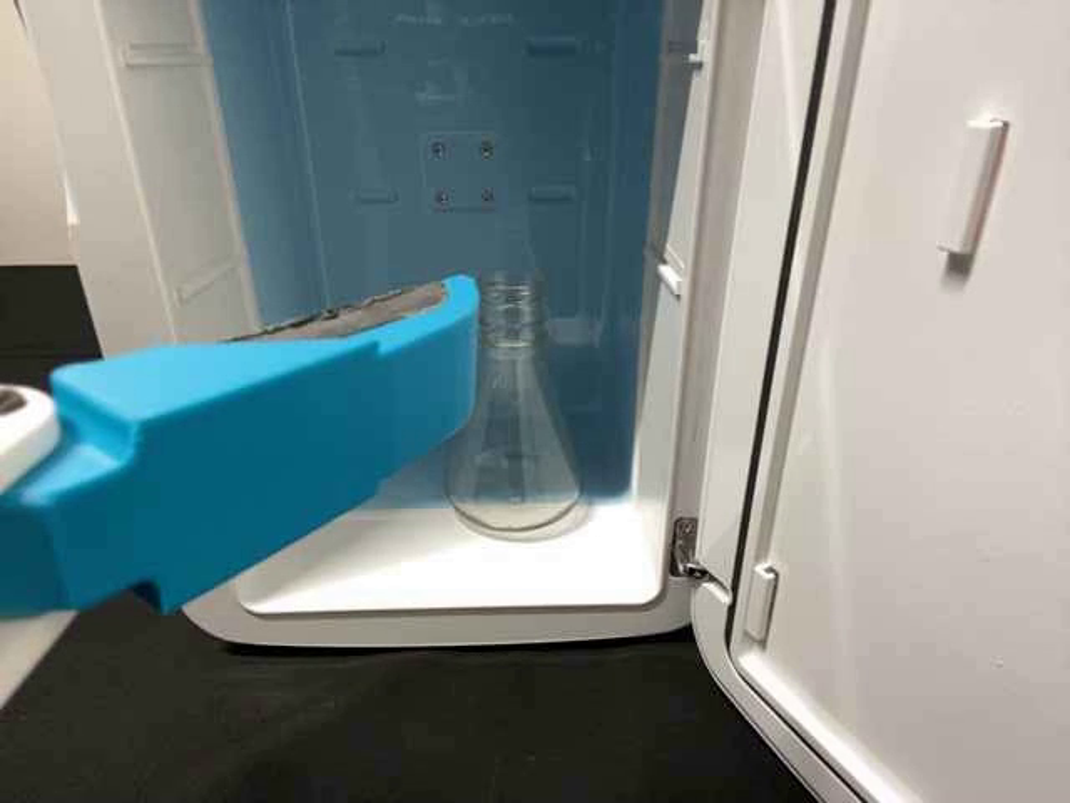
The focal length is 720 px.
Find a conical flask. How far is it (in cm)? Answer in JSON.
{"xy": [510, 472], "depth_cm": 43.3}
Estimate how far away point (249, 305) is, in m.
0.362
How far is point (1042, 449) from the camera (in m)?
0.203
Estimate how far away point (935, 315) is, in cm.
22.7
